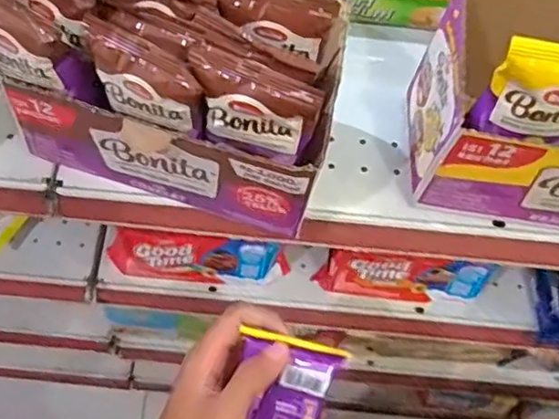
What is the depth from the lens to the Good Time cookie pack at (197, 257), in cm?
59.8
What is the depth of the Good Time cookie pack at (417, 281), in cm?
59.6
